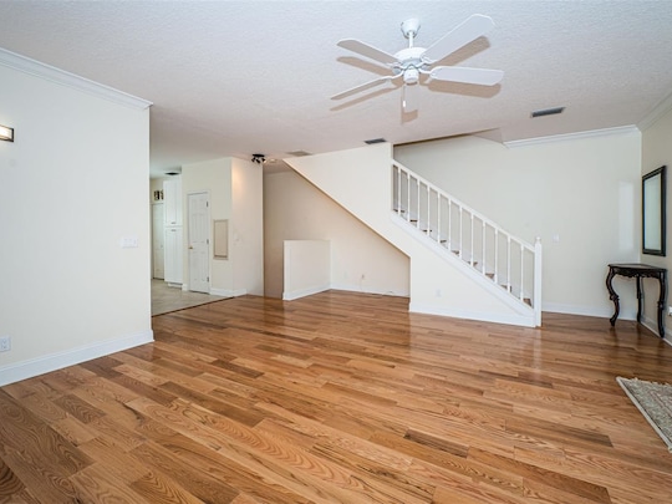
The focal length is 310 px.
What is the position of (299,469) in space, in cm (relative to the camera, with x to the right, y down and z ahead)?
(-20, 119, 169)

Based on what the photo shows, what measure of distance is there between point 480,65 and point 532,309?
3293 mm

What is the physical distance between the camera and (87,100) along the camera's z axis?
313 centimetres

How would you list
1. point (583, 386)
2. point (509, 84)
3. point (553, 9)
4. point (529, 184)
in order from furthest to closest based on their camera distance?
point (529, 184) → point (509, 84) → point (583, 386) → point (553, 9)

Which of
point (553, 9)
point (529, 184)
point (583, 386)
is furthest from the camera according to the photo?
point (529, 184)

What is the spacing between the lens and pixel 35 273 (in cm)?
280

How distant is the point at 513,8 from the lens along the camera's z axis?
2096 millimetres

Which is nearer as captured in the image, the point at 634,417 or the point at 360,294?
the point at 634,417

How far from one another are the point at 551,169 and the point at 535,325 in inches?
101

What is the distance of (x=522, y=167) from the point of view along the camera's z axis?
527cm

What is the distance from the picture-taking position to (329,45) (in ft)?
8.19

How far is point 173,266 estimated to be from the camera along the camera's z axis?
25.0 feet

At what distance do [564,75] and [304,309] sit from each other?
14.8 ft

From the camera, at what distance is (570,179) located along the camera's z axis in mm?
4949

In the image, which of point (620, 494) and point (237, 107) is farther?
point (237, 107)

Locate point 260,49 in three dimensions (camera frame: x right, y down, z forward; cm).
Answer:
(-62, -167, 254)

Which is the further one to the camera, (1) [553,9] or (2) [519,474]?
(1) [553,9]

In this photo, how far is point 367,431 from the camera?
6.66 ft

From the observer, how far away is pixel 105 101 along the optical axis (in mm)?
3269

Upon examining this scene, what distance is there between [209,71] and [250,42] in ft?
2.20

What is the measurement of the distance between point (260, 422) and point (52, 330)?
2371mm

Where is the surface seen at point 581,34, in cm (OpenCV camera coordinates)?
(186, -165, 237)

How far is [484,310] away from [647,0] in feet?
11.8
